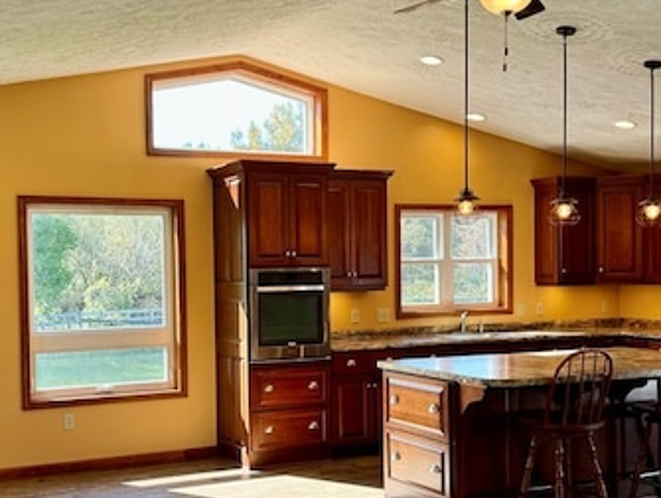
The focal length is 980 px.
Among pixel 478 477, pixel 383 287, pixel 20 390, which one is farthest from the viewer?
pixel 383 287

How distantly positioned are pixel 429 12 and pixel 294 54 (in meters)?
1.66

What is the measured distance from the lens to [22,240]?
7.14 metres

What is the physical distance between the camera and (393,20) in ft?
21.7

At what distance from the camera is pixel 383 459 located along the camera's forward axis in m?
6.37

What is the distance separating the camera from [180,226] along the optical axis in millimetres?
7787

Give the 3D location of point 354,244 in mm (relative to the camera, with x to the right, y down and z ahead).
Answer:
(194, -37, 8176)

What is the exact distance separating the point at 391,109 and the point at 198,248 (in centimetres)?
219

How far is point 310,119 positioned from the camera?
846cm

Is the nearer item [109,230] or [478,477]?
[478,477]

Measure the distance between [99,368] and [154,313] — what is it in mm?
619

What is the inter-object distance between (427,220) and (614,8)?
3469 mm

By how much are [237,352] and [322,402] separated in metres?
0.78

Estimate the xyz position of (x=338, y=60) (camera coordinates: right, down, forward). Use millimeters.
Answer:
(57, -1453, 7749)

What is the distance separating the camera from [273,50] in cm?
778

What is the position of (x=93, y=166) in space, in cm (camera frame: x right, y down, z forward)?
(-180, -62, 745)

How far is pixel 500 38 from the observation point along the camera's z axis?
669cm

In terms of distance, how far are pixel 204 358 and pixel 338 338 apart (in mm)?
1171

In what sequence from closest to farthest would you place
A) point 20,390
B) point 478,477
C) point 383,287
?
1. point 478,477
2. point 20,390
3. point 383,287

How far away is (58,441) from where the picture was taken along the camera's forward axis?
23.7ft

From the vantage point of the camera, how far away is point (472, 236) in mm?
9307

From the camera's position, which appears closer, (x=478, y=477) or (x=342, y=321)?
(x=478, y=477)

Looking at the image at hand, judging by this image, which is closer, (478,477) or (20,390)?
(478,477)
